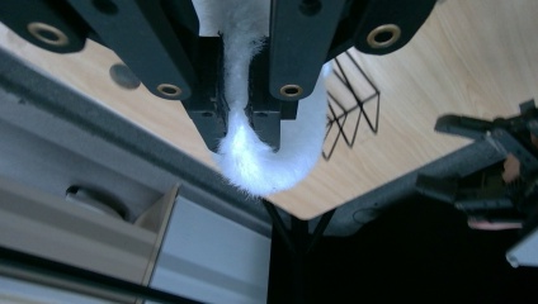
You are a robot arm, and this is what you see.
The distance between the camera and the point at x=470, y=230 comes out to one thousand two hundred eighty millimetres.
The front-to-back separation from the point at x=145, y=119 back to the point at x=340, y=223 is one thousand three hundred seventy-one millimetres.
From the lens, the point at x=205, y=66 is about seventy-nine millimetres away.
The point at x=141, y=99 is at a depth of four hundred eighty-two millimetres.
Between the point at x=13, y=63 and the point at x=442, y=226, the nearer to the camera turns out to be the point at x=13, y=63.
